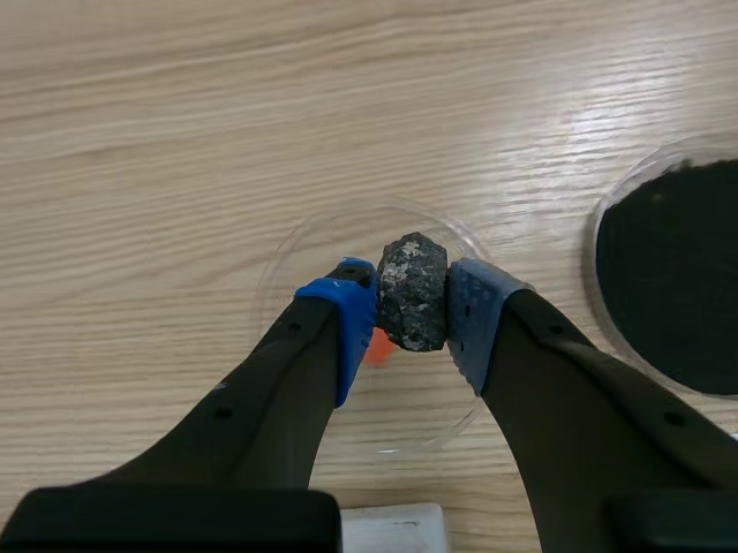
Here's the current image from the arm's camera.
Query: Within the camera frame, is the petri dish located at <411, 402> situated up or down from the dark mineral located at <413, 264>?
Result: Down.
Query: Is the dark mineral located at <413, 264> broader than 0.8 centimetres? True or false?
Result: True.
